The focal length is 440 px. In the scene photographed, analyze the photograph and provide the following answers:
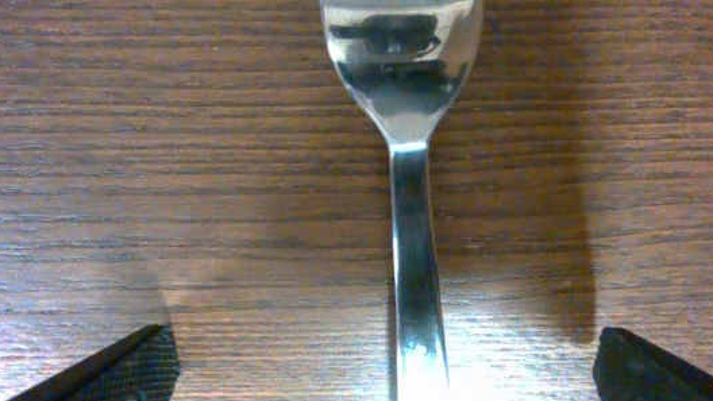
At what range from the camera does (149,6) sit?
8.6 cm

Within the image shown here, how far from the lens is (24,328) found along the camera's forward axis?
102 millimetres

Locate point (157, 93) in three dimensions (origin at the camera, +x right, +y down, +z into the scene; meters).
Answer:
(-0.040, -0.022, 0.090)

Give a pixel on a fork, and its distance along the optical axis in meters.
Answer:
[399,68], 0.073 meters

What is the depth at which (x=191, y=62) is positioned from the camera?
0.089 metres

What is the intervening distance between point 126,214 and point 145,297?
1.9 cm

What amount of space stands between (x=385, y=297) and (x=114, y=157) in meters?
0.065

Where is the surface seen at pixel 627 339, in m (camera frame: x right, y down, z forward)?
(0.053, 0.027, 0.082)

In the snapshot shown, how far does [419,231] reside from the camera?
0.093 meters

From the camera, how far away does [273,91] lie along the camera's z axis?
0.090 m

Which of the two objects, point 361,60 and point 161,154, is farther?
point 161,154

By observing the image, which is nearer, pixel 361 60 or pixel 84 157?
pixel 361 60

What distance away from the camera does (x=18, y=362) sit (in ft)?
0.340

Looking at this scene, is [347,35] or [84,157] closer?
[347,35]

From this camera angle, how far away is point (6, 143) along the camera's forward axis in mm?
93

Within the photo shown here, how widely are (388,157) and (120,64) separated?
0.057m

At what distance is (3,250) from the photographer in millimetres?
98
